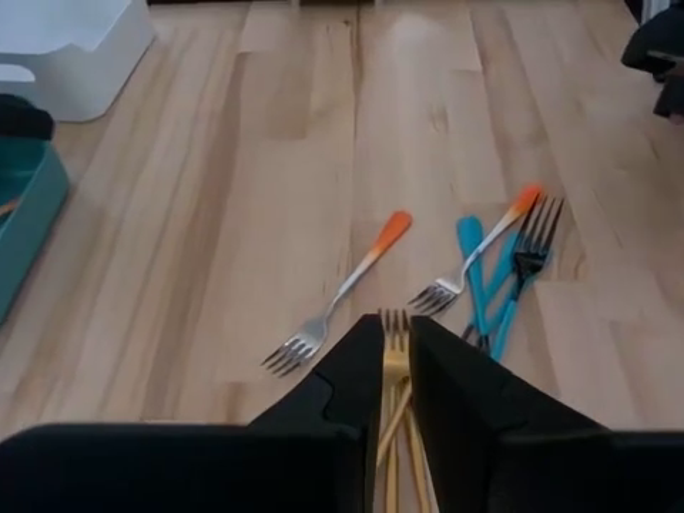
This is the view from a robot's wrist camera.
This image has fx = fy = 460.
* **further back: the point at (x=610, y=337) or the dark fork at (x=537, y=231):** the dark fork at (x=537, y=231)
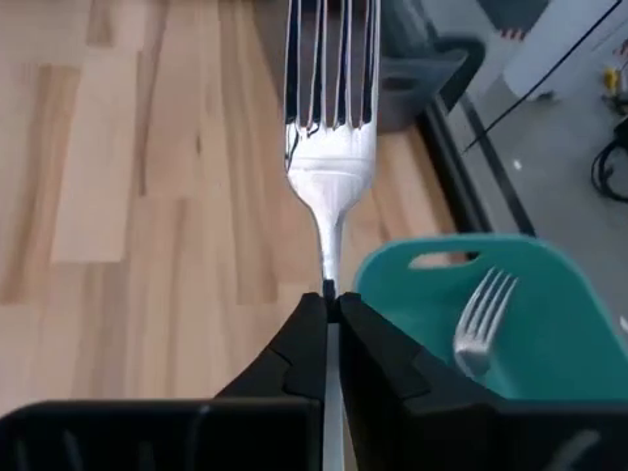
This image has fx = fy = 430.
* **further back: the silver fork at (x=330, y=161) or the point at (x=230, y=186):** the point at (x=230, y=186)
